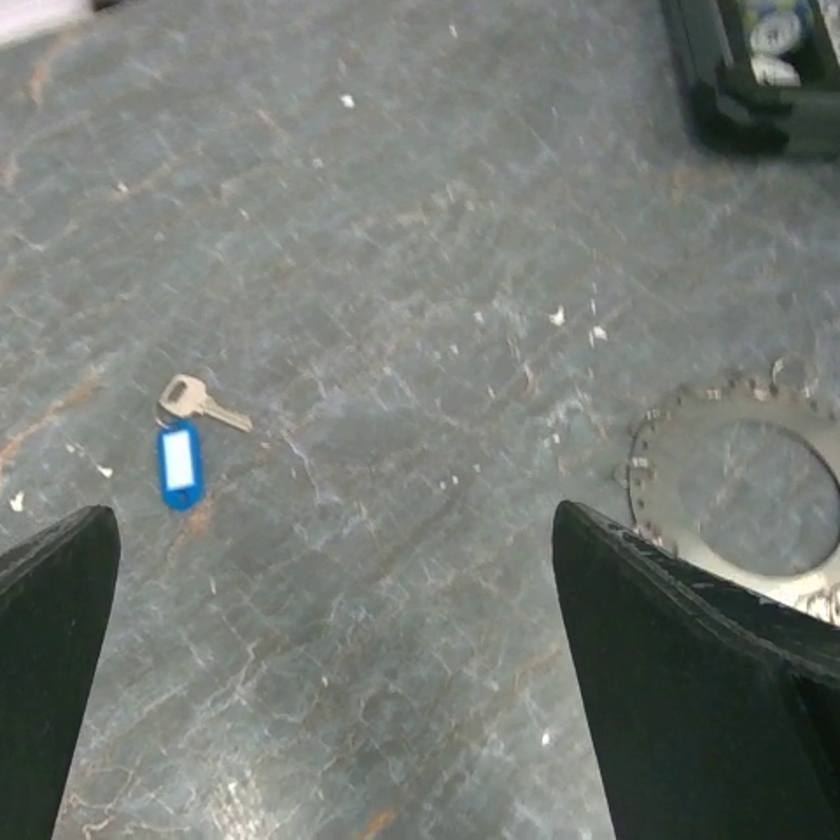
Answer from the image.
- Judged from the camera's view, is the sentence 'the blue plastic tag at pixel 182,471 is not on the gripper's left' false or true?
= false
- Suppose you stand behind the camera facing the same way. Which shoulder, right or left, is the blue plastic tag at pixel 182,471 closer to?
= left
